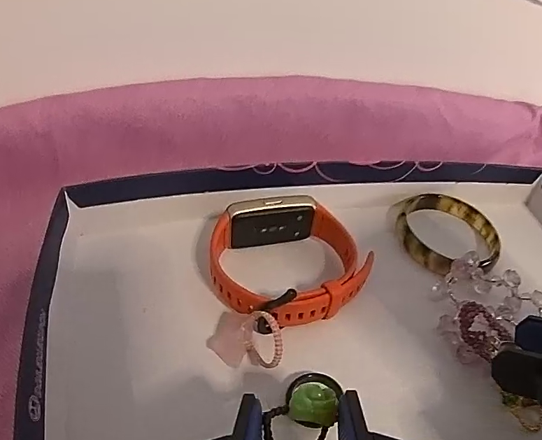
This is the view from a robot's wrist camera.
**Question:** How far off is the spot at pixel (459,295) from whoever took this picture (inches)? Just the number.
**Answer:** 7.6

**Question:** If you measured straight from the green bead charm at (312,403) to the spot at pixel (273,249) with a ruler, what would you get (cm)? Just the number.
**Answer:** 10.2

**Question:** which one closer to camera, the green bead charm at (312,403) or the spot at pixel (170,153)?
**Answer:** green bead charm at (312,403)

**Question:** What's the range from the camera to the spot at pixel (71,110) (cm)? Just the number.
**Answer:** 24.9

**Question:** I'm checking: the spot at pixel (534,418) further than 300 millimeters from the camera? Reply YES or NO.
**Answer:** NO.

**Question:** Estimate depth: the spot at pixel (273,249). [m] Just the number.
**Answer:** 0.208

